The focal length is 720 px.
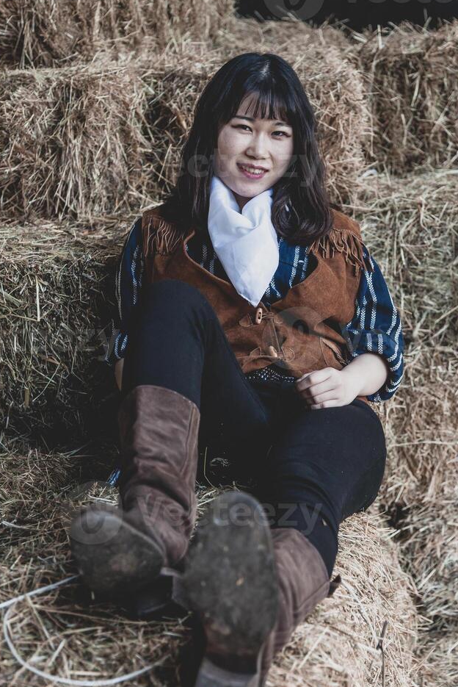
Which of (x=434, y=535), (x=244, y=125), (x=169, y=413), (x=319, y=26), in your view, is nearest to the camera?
(x=169, y=413)

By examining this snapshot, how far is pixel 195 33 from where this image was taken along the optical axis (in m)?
2.51

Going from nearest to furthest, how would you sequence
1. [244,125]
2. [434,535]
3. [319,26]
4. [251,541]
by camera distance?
1. [251,541]
2. [244,125]
3. [434,535]
4. [319,26]

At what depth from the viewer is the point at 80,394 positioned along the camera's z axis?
1.71m

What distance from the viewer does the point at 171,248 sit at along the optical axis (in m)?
1.47

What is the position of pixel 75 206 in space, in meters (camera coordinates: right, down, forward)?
(-0.41, -0.37, 1.95)

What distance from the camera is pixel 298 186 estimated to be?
1511 millimetres

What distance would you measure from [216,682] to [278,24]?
264 cm

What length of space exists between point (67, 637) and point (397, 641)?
0.69 meters

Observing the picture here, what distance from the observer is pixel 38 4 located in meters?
2.10

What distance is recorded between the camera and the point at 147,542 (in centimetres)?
89

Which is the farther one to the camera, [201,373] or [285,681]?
[201,373]

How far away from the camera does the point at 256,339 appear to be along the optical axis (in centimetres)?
141

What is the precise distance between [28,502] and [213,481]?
0.39 metres

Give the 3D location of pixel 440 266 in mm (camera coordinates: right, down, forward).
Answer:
(521, -190, 1782)

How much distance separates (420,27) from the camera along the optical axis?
2.59m

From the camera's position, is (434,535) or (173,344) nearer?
(173,344)

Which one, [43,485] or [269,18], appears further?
[269,18]

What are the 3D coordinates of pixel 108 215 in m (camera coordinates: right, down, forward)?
(-0.32, -0.34, 1.93)

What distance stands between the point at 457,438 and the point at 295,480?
0.84 meters

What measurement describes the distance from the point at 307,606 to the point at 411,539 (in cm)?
88

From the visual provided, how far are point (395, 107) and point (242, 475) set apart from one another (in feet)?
4.44

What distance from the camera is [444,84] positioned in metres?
2.15
